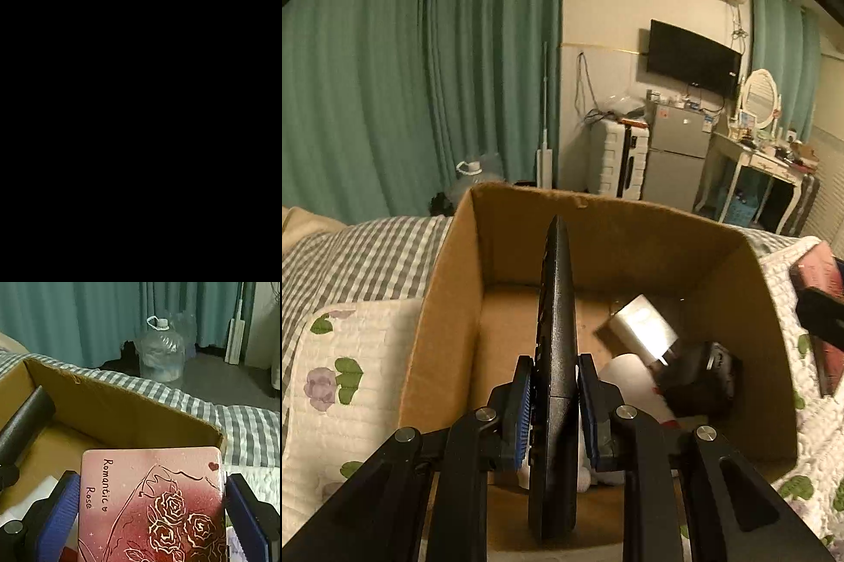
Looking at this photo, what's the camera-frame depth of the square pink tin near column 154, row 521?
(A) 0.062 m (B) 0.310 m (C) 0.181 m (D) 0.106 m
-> (D) 0.106 m
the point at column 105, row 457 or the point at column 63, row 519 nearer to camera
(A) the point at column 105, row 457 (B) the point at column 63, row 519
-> (B) the point at column 63, row 519
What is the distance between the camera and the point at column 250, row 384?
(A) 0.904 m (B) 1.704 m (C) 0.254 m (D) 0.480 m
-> (B) 1.704 m
